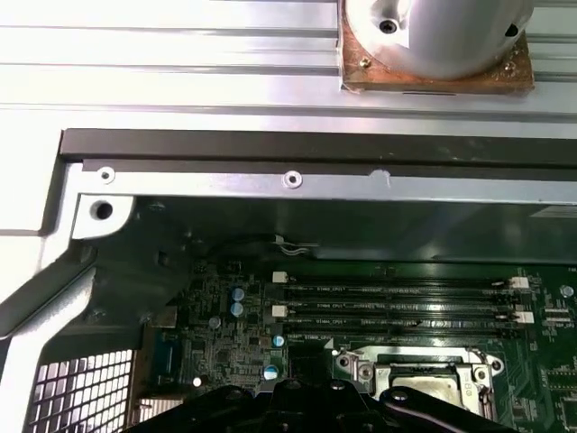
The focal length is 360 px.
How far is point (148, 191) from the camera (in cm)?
9.4
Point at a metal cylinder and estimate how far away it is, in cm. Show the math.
Location: (437, 40)
Opposite edges: (358, 40), (517, 40)
Apparent span = 517 − 358 = 159 px
Physical span ≈ 12.1 cm
Distance = focal length × physical span / apparent span = 360 × 12.1 / 159 = 27.4 cm
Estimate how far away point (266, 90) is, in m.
0.299
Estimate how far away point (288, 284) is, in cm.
22.9
